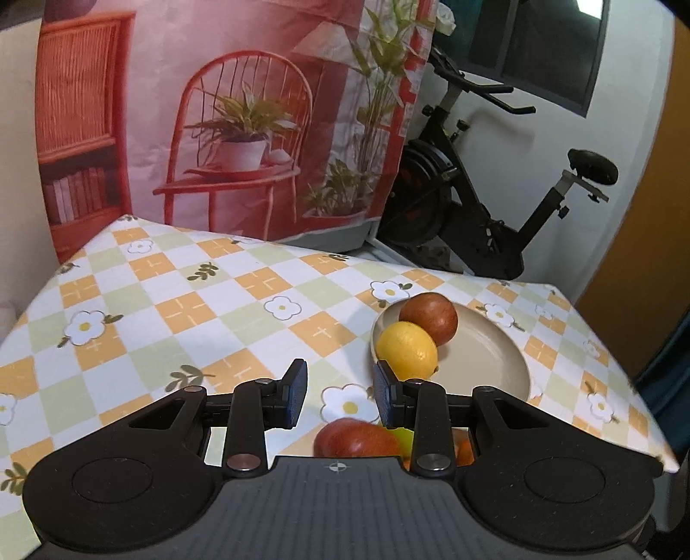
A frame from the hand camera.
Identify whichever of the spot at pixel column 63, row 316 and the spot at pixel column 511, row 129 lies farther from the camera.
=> the spot at pixel column 511, row 129
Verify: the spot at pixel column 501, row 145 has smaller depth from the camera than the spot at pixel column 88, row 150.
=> nope
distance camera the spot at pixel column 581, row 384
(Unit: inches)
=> around 13.9 in
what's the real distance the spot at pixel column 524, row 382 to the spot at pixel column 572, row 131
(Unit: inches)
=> around 50.8 in
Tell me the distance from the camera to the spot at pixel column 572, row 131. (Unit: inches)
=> around 38.4 in
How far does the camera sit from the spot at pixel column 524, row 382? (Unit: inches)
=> around 12.4 in
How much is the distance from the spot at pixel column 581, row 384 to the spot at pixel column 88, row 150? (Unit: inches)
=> around 38.6 in
